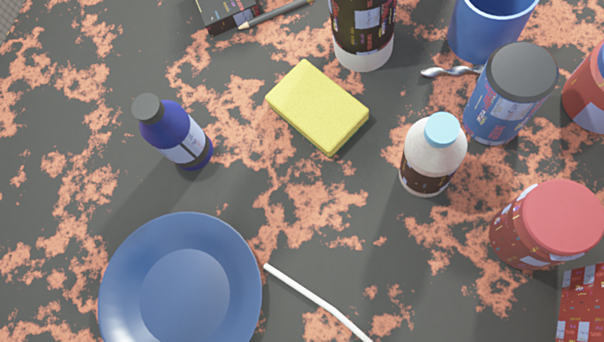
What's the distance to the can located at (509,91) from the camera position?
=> 16.7 inches.
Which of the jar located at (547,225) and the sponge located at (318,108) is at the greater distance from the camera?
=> The sponge.
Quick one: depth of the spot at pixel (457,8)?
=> 20.5 inches.
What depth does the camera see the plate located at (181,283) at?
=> 21.0 inches.
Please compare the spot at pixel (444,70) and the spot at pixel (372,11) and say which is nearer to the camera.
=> The spot at pixel (372,11).
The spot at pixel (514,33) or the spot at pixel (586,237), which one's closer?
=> The spot at pixel (586,237).
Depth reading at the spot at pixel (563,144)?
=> 20.7 inches.
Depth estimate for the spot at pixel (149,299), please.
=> 21.0 inches.
